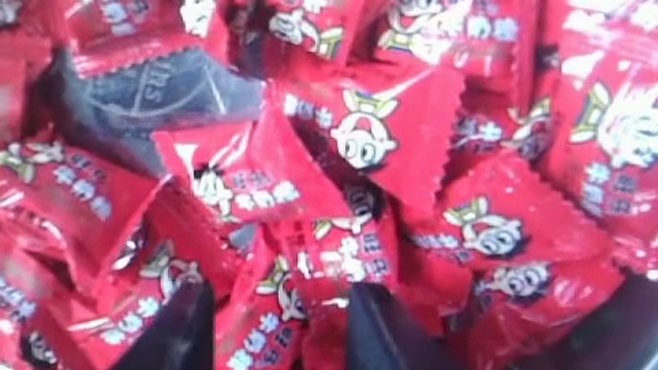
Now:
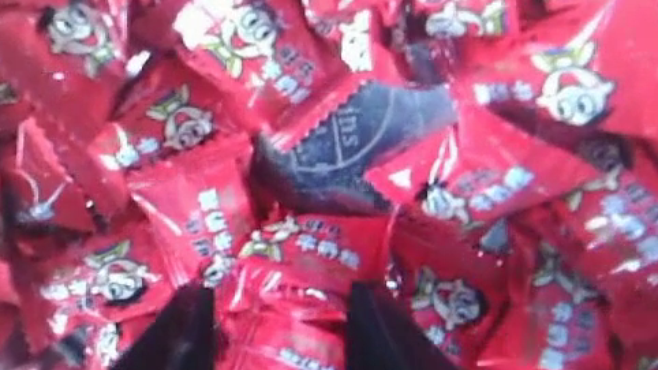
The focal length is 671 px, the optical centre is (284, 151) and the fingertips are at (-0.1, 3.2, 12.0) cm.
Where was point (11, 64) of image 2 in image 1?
out of view
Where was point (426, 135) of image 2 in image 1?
[225, 121]
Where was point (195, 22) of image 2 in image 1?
out of view
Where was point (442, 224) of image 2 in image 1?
[203, 208]
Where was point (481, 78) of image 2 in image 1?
[295, 90]
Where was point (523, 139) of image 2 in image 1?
[305, 160]
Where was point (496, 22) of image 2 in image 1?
[329, 47]
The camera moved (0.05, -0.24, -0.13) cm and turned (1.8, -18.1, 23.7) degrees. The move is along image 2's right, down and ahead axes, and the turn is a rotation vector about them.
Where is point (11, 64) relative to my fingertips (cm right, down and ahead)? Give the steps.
In image 1: out of view, so can't triangulate
Estimated depth ≈ 12.8 cm
Right of the camera = (x - centre x) × depth / focal length = (11 - 284) × 12.8 / 671 = -5.2 cm
Down from the camera = (y - centre y) × depth / focal length = (64 - 151) × 12.8 / 671 = -1.7 cm
Offset = (right, down, depth) - fingertips = (-5.2, -1.7, 12.8) - (-0.1, 3.2, 12.0) = (-5.1, -4.9, 0.8) cm
Would closing now pinch that exact spot? no
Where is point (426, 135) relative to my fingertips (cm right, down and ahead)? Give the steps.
In image 1: (225, 121)
Lens distortion: small
Without the rotation = (225, 121) rotated by (-1.8, 18.1, -23.7) degrees = (431, 124)
Parallax in y = 124 - 135 = -11 px
Pixels from centre = 124 - 151 = -27 px
Depth = (focal length × move down - pixels from centre × move ahead) / parallax = (671 × (-0.24) - (-27) × (-0.13)) / (-11) = (-161.04 - 3.51) / (-11) = -164.55 / (-11) = 15.0 cm
Right of the camera = (x - centre x) × depth / focal length = (426 - 284) × 15.0 / 671 = 3.2 cm
Down from the camera = (y - centre y) × depth / focal length = (135 - 151) × 15.0 / 671 = -0.4 cm
Offset = (right, down, depth) - fingertips = (3.2, -0.4, 15.0) - (-0.1, 3.2, 12.0) = (3.3, -3.6, 3.0) cm
Would closing now pinch that exact spot? no
